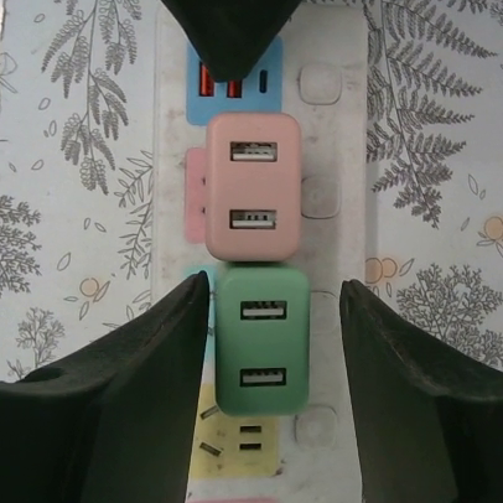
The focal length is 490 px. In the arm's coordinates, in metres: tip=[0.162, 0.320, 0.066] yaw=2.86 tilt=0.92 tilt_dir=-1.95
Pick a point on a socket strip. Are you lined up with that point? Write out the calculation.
Socket strip: pixel (315, 482)
Spot straight below the gripper: (274, 288)
Error right in the image ≈ 0.019 m
Error up in the image ≈ -0.073 m
Image right, in the arm's axes = (cos(yaw), sin(yaw)) = (cos(2.86), sin(2.86)) = (-0.961, 0.278)
Image up, in the arm's axes = (-sin(yaw), cos(yaw)) = (-0.278, -0.961)
Move = error right × image right + error up × image up = 0.019 × (-0.961, 0.278) + (-0.073) × (-0.278, -0.961) = (0.002, 0.075) m
Target = tip + move = (0.162, 0.320) + (0.002, 0.075) = (0.164, 0.395) m
Distance to move = √(0.002² + 0.075²) = 0.075 m
Lined up (within 0.02 m)? 0.075 ≥ 0.02, so no
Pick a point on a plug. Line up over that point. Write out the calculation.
Plug: pixel (262, 342)
Spot straight below the gripper: (274, 288)
Error right in the image ≈ -0.006 m
Error up in the image ≈ -0.012 m
Image right, in the arm's axes = (cos(yaw), sin(yaw)) = (cos(2.86), sin(2.86)) = (-0.961, 0.278)
Image up, in the arm's axes = (-sin(yaw), cos(yaw)) = (-0.278, -0.961)
Move = error right × image right + error up × image up = -0.006 × (-0.961, 0.278) + (-0.012) × (-0.278, -0.961) = (0.009, 0.010) m
Target = tip + move = (0.162, 0.320) + (0.009, 0.010) = (0.171, 0.330) m
Distance to move = √(0.009² + 0.010²) = 0.013 m
Lined up before the move (within 0.02 m)? 0.013 < 0.02, so yes
